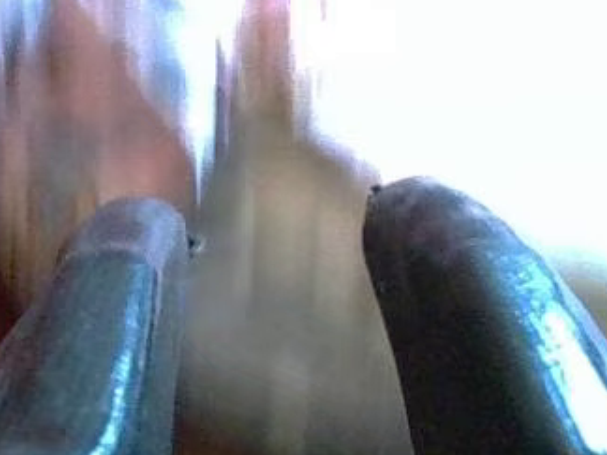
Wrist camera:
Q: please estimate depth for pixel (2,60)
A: about 51.4 cm
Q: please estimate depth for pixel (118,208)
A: about 8.5 cm
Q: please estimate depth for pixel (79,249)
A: about 7.3 cm
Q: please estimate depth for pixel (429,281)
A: about 7.5 cm
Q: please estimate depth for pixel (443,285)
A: about 7.2 cm
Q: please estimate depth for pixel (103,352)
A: about 6.0 cm
